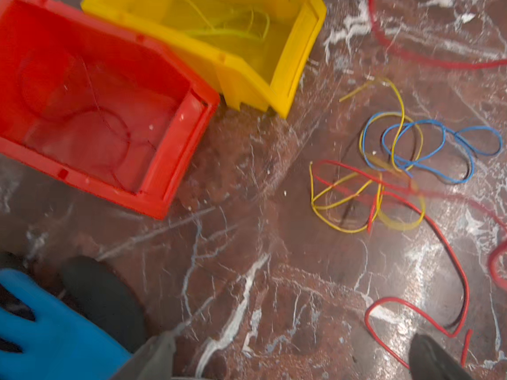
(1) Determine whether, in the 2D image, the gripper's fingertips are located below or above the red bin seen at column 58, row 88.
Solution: In the 2D image, the gripper's fingertips are below the red bin seen at column 58, row 88.
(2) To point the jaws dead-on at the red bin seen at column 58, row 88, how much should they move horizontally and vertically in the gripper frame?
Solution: To line the gripper up with the red bin seen at column 58, row 88 in its own frame, it should move 237 millimetres to the left and 30 millimetres up.
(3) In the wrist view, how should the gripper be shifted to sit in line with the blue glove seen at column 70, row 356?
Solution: Slide 166 millimetres to the left and 125 millimetres down.
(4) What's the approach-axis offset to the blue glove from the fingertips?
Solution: Approx. 84 millimetres.
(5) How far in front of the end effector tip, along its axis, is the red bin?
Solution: 252 millimetres forward.
